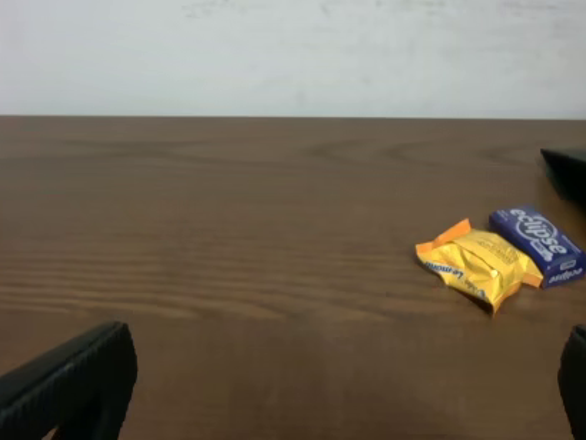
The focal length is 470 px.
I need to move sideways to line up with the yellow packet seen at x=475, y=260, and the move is 9.4 cm to the right.
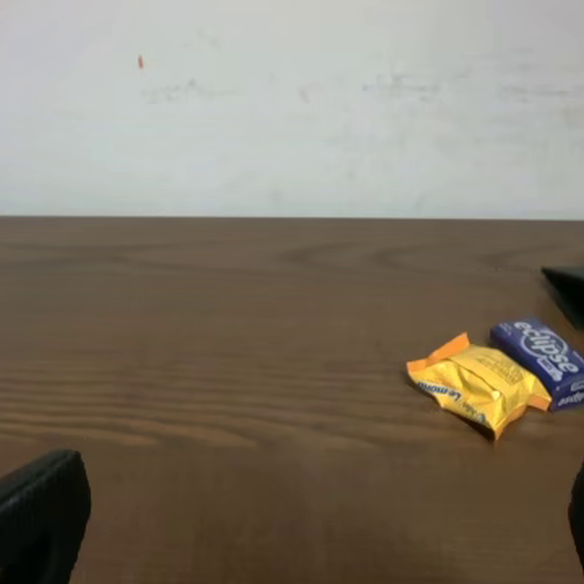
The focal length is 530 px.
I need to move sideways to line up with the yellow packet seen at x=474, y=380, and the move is 9.4 cm to the right.
